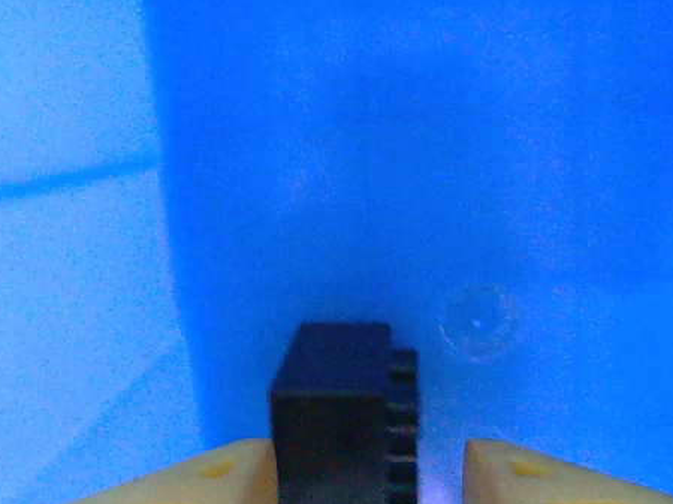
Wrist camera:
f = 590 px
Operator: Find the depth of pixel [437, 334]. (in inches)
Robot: 4.9
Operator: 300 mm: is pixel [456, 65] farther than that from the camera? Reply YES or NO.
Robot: NO
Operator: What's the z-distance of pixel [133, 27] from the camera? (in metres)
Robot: 0.111
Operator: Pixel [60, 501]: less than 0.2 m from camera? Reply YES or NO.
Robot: YES
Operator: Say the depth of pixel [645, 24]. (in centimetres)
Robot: 10.5
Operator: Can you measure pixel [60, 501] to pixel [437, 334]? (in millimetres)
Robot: 74
